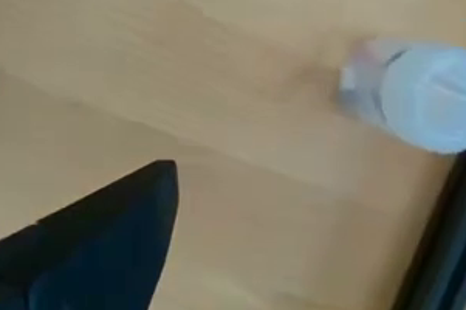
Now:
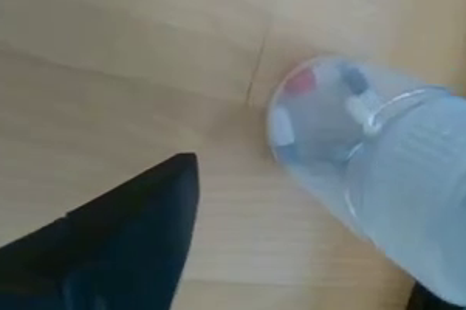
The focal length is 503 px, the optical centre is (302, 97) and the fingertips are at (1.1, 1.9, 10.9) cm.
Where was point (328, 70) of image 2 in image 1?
[375, 45]
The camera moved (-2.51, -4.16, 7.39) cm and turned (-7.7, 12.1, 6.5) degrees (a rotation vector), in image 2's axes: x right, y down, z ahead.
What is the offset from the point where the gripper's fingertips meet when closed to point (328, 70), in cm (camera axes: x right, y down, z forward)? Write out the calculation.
Match in image 1: (375, 45)
Lens distortion: small
With the camera's turn undone = (375, 45) rotated by (7.7, -12.1, -6.5) degrees = (258, -26)
Shift in y = -26 - 70 = -96 px
Pixels from centre = -26 - 97 = -123 px
Depth = (focal length * move down - pixels from centre * move ahead) / shift = (503 * (-4.16) - (-123) * 7.39) / (-96) = (-2092.48 - (-908.97)) / (-96) = -1183.51 / (-96) = 12.3 cm
Right of the camera = (x - centre x) * depth / focal length = (328 - 302) * 12.3 / 503 = 0.6 cm
Down from the camera = (y - centre y) * depth / focal length = (70 - 97) * 12.3 / 503 = -0.7 cm
Offset = (right, down, depth) - fingertips = (0.6, -0.7, 12.3) - (1.1, 1.9, 10.9) = (-0.5, -2.6, 1.4) cm
If I closed now, would that point be between the fingertips? no
